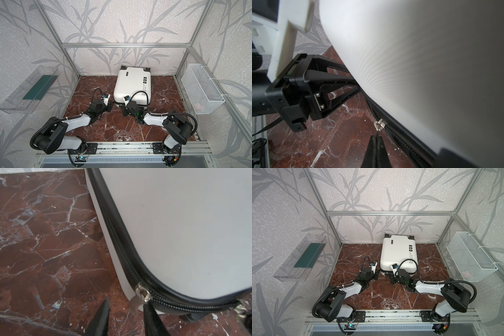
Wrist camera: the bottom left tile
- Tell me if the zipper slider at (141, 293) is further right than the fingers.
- Yes
